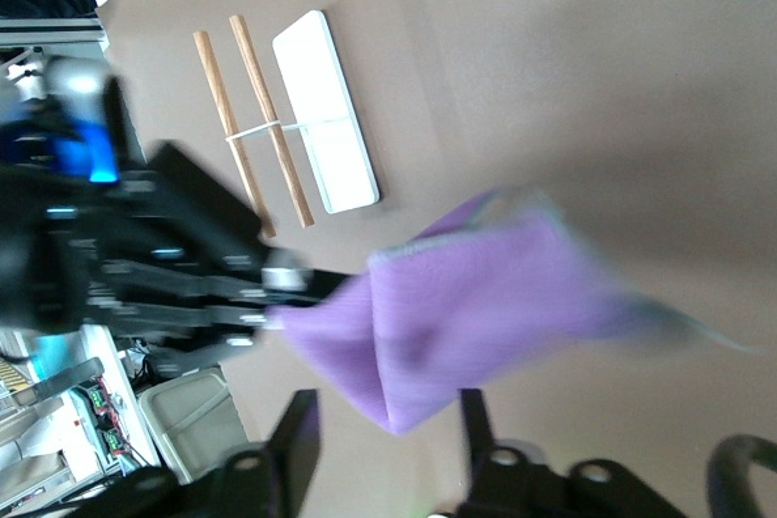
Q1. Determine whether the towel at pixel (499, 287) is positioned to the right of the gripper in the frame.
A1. yes

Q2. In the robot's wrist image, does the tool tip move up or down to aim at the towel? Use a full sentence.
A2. To line up on the towel, the camera view shows the gripper should go up.

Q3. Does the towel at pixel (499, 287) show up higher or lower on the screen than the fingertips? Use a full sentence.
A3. The towel at pixel (499, 287) is higher in the picture.

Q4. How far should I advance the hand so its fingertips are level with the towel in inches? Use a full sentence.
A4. Counting only the direction the gripper points, the towel is ahead of the jaw tips by 2.6 inches.

